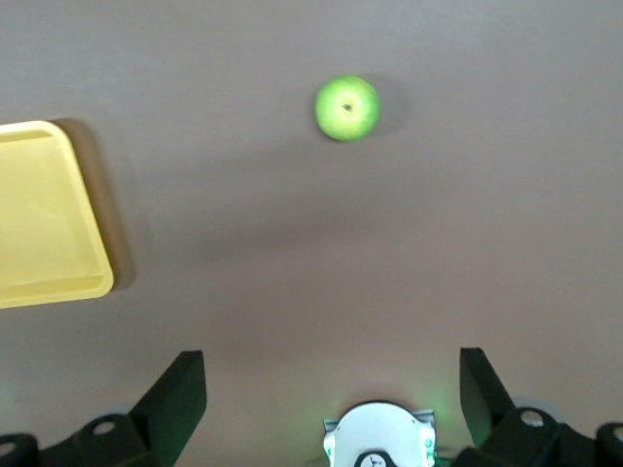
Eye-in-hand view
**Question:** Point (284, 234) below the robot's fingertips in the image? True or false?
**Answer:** False.

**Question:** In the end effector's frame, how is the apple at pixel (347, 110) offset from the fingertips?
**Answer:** 0.1 centimetres left; 12.4 centimetres up; 36.2 centimetres forward.

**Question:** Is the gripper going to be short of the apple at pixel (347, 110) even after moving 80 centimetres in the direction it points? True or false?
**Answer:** False.

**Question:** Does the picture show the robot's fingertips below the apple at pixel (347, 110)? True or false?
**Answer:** True.

